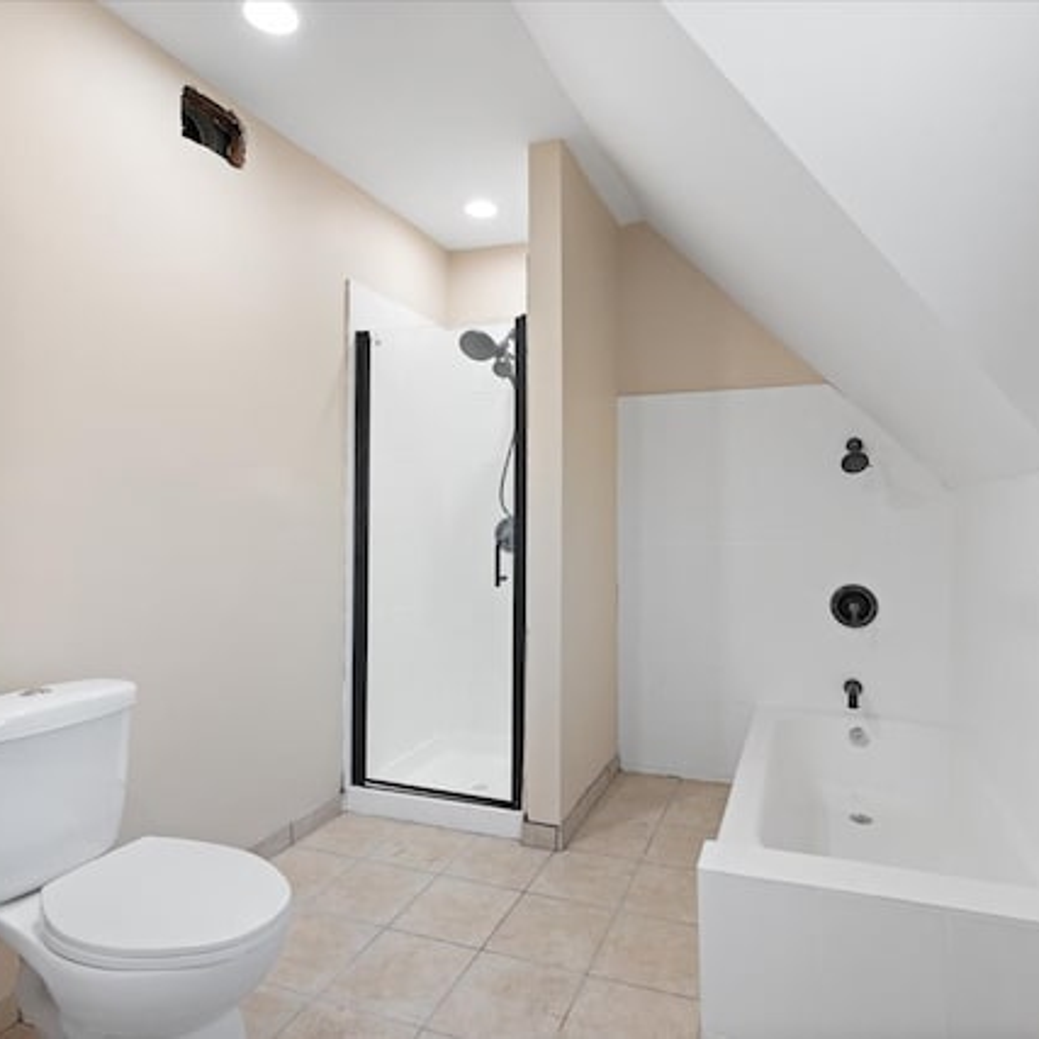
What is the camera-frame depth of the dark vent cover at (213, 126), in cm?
219.3
